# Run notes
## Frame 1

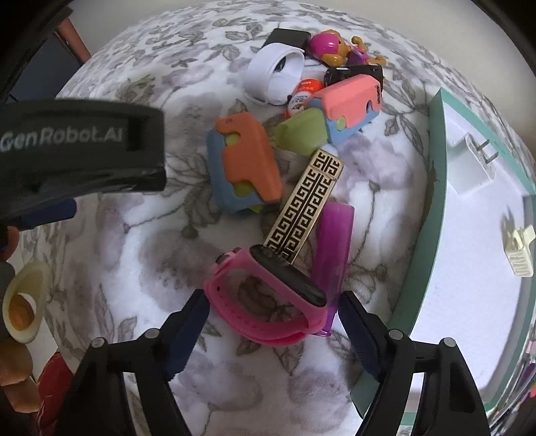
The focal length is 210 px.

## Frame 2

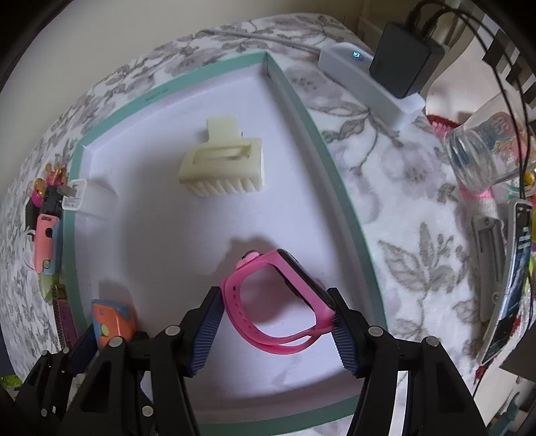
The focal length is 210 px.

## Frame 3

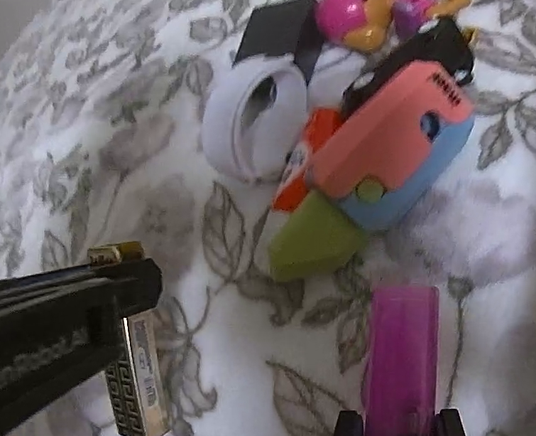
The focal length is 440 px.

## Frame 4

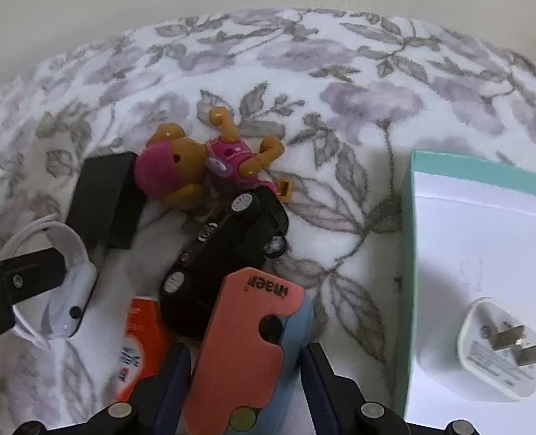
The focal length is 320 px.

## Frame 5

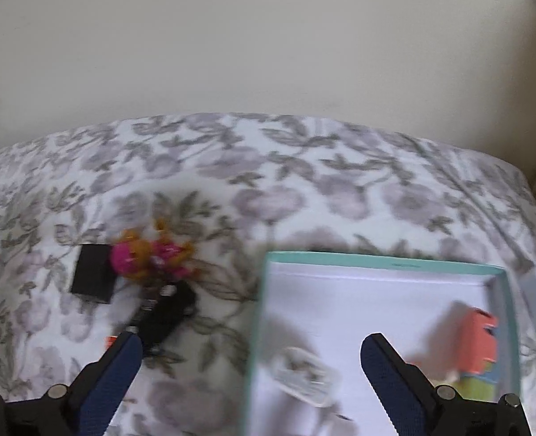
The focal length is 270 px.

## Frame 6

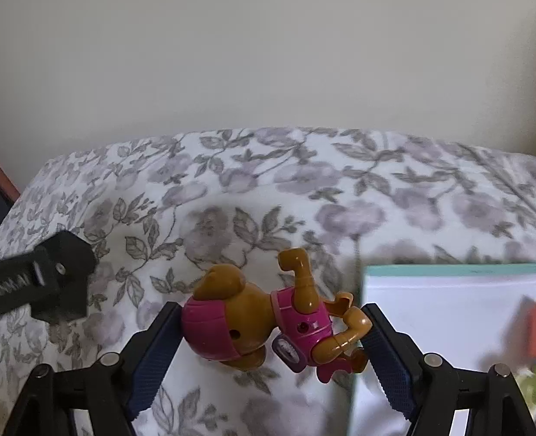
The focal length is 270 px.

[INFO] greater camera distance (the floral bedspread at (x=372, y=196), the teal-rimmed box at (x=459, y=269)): floral bedspread
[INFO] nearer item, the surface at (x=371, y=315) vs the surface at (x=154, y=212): surface at (x=371, y=315)
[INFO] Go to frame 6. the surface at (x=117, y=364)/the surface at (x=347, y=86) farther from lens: surface at (x=347, y=86)
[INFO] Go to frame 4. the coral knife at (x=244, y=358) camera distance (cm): 10.6
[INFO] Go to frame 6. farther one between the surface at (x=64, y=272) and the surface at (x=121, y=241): surface at (x=121, y=241)
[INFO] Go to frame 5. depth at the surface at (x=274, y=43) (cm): 30.7
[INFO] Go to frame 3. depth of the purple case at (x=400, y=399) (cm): 10.8
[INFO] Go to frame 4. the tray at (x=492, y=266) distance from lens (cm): 13.2
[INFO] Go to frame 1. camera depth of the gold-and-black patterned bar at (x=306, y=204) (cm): 11.6
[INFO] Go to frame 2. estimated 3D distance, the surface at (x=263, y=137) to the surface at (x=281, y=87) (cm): 5.3
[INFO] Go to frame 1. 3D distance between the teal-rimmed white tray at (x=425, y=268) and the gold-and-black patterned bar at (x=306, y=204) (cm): 8.3
